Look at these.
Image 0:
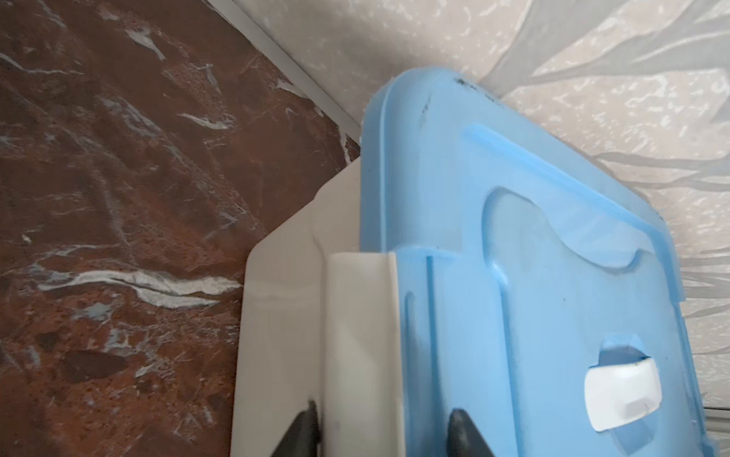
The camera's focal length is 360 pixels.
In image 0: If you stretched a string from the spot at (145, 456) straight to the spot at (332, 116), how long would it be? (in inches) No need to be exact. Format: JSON {"answer_in": 11}
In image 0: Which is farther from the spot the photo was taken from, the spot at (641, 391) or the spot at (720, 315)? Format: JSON {"answer": "spot at (720, 315)"}
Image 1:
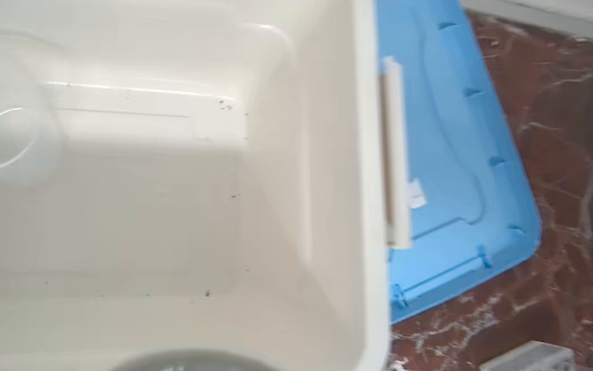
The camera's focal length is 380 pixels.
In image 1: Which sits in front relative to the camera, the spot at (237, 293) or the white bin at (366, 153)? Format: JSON {"answer": "white bin at (366, 153)"}
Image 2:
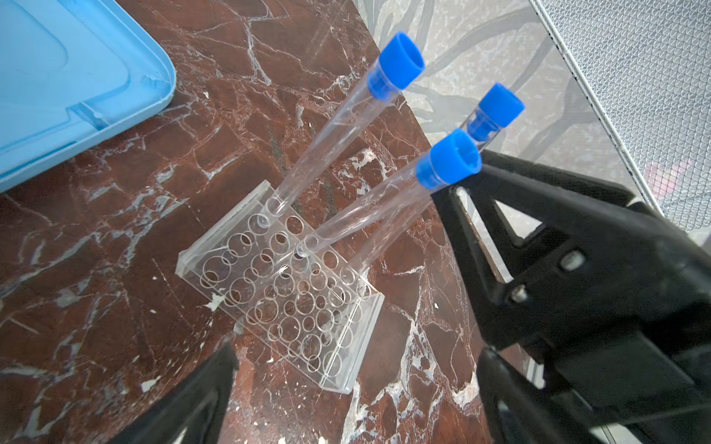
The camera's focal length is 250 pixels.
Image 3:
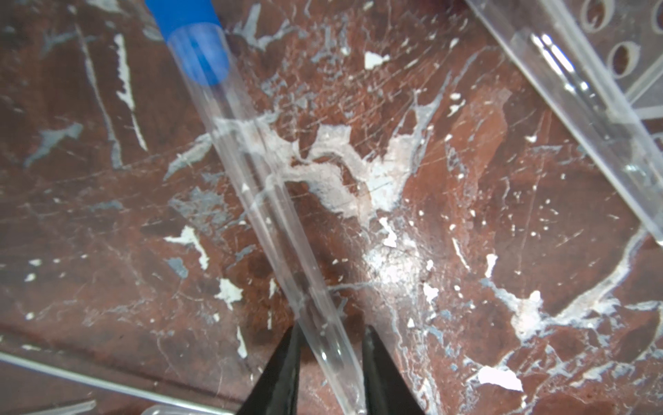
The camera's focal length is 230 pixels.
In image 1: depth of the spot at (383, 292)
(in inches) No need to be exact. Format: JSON {"answer_in": 8}
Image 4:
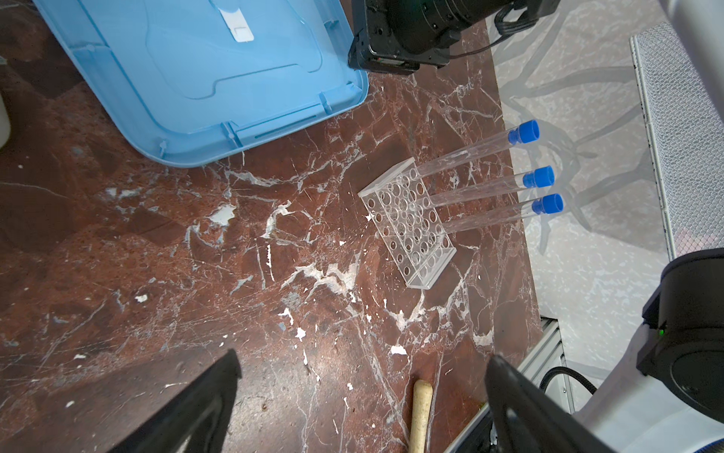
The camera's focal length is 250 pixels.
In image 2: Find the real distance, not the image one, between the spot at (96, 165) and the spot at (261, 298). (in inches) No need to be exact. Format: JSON {"answer_in": 5}
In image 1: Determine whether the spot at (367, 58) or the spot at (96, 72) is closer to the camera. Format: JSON {"answer": "spot at (367, 58)"}
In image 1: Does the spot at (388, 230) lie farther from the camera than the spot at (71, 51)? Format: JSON {"answer": false}
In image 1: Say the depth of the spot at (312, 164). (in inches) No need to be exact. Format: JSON {"answer_in": 10}
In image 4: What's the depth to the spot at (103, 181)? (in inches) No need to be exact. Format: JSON {"answer_in": 7}
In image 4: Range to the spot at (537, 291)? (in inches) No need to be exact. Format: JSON {"answer_in": 24}
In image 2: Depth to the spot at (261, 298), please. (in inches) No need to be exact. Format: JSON {"answer_in": 7}
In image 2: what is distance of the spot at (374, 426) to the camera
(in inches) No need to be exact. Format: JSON {"answer_in": 8}
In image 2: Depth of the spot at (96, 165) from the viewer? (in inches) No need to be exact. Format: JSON {"answer_in": 6}
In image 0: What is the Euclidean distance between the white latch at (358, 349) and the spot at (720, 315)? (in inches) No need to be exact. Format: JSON {"answer_in": 24}
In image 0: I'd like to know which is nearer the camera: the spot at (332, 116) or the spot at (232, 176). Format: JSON {"answer": "spot at (232, 176)"}
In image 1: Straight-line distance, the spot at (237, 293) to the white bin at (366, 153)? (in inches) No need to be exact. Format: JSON {"answer_in": 7}
